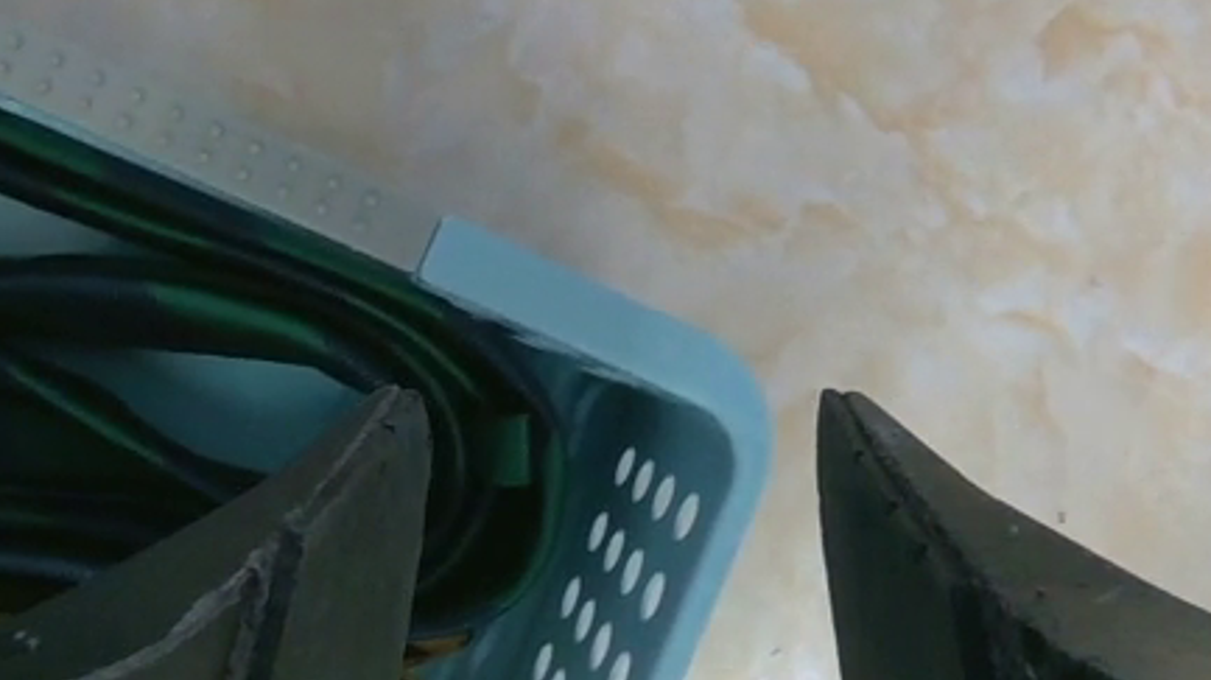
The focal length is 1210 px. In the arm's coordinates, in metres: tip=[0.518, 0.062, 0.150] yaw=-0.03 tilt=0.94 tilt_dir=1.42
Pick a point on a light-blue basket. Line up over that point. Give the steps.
Light-blue basket: at (588, 295)
Going straight down, the gripper lands at: (546, 393)
Offset right in the image ≈ 0.002 m
Offset up in the image ≈ 0.017 m
Image right, in the arm's axes = (cos(yaw), sin(yaw)) = (cos(-0.03), sin(-0.03)) = (1.000, -0.030)
Image up, in the arm's axes = (-sin(yaw), cos(yaw)) = (0.030, 1.000)
Move = offset right × image right + offset up × image up = 0.002 × (1.000, -0.030) + 0.017 × (0.030, 1.000) = (0.003, 0.017) m
Target = tip + move = (0.518, 0.062) + (0.003, 0.017) = (0.521, 0.079) m
Distance to move = √(0.003² + 0.017²) = 0.017 m
Lined up to begin with (within 0.02 m)? 0.017 < 0.02, so yes
